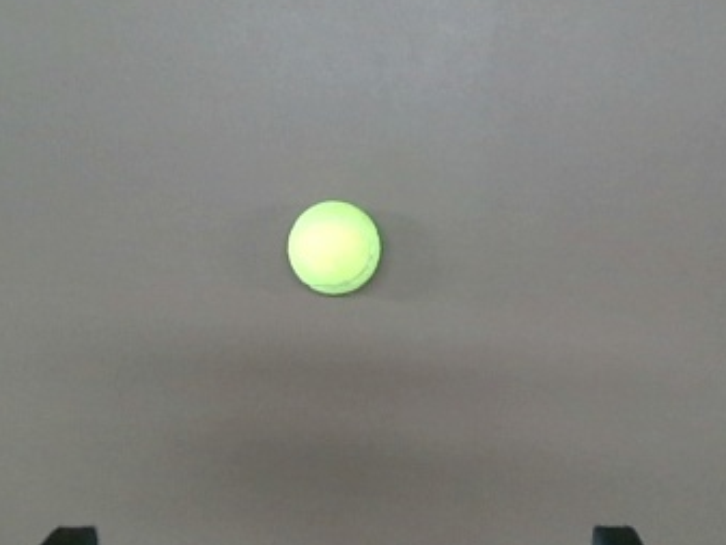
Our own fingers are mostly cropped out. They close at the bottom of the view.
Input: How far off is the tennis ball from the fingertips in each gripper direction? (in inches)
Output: You'd move 1.4 inches left, 0.7 inches up and 16.4 inches forward.
